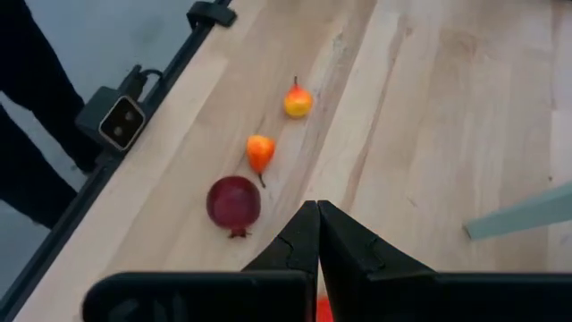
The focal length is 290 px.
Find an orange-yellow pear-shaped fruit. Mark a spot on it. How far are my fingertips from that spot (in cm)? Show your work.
Where the fingertips would meet: pixel (315, 211), depth ≈ 10.9 cm
Orange-yellow pear-shaped fruit: pixel (298, 99), depth ≈ 30.0 cm
Forward = object depth - fingertip depth = 30.0 - 10.9 = 19.1 cm
Right of the fingertips ≈ 0.1 cm
Down from the fingertips ≈ -8.4 cm
Distance = √(forward² + right² + down²) = √(19.1² + 0.1² + (-8.4)²) = 20.9 cm
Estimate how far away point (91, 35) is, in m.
1.42
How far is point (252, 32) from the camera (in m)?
0.37
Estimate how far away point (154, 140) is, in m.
0.30
